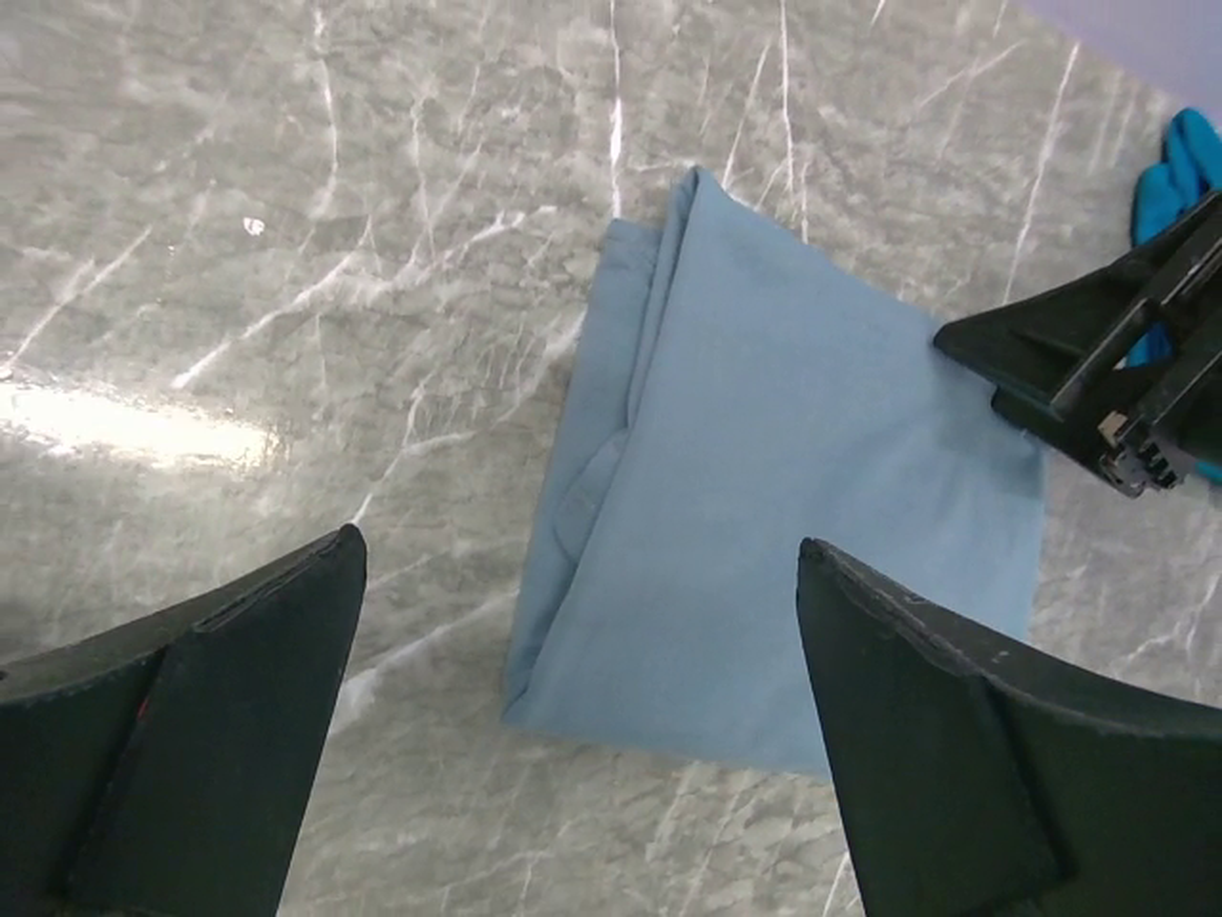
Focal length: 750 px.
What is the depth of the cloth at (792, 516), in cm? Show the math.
True size ≈ 23.9 cm
Edge pixels: (739, 762), (845, 273)
Apparent size = √((845 − 739)² + (762 − 273)²) = 500 px
Distance = focal length × true size ÷ apparent size = 750 × 23.9 ÷ 500 = 35.9 cm
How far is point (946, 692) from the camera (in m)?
0.083
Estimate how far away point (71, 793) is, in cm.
6.9
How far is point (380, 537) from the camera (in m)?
0.291
